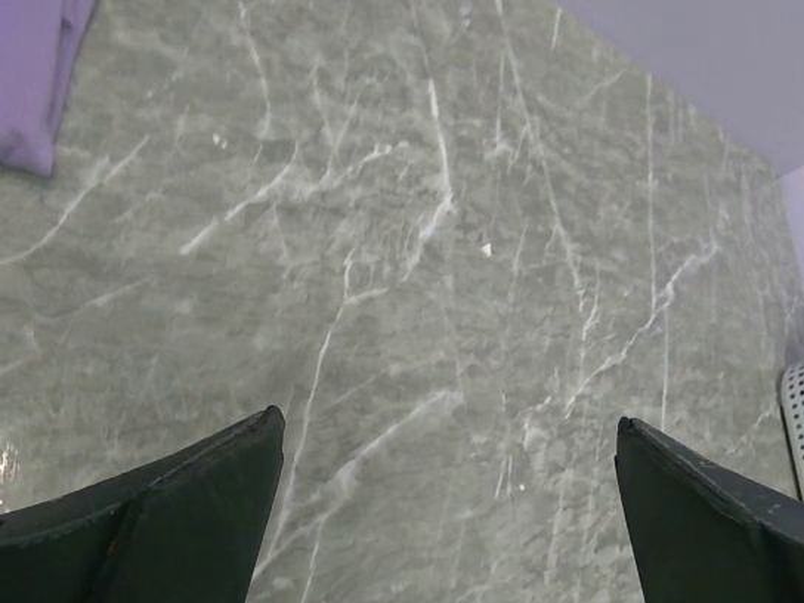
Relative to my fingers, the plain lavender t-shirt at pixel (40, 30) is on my left.
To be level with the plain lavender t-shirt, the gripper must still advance sixteen centimetres.
